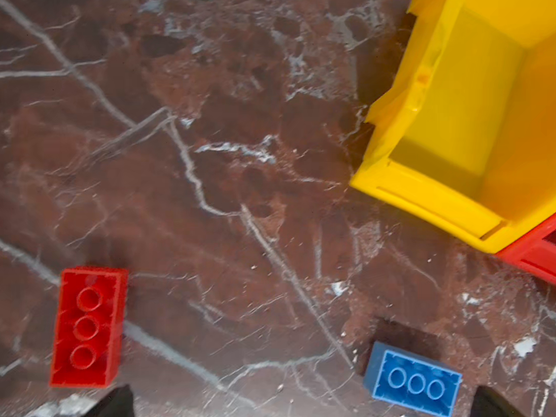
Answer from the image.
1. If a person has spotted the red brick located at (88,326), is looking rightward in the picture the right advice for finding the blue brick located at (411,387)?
yes
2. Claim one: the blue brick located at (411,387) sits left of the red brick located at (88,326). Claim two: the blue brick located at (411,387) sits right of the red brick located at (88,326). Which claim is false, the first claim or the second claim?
the first claim
